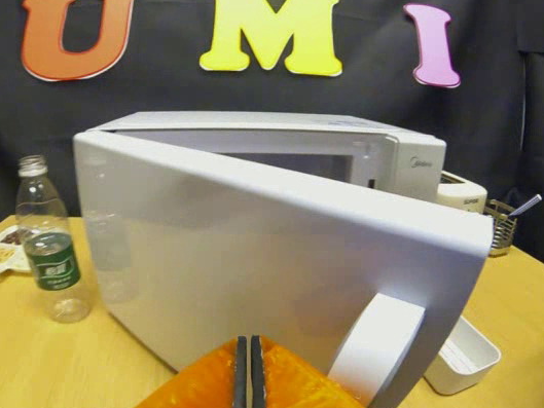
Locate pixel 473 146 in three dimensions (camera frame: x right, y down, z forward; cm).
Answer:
(61.1, -19.3, 84.7)

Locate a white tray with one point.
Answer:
(466,356)

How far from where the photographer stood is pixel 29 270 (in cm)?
37.5

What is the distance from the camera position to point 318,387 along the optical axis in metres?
0.097

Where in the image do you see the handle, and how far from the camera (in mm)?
[377,345], 102 mm

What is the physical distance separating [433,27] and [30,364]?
3.803 feet

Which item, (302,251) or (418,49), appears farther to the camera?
(418,49)

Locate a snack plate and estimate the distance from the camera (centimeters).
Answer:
[17,255], 39.6 centimeters

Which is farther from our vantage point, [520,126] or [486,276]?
[520,126]

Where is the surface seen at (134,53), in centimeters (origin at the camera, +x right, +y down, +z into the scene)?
(-30.1, -37.6, 60.9)

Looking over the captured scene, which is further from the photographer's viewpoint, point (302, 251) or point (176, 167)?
point (176, 167)

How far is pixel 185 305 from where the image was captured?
203mm

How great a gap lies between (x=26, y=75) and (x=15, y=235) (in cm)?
41.3

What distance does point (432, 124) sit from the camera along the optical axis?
81.7 cm

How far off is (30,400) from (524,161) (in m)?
1.268

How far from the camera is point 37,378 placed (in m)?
0.216

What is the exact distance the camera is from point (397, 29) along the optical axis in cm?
72.7

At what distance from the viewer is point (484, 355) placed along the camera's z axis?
26.5 cm

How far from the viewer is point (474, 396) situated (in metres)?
0.234

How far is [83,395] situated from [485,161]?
1.113 metres
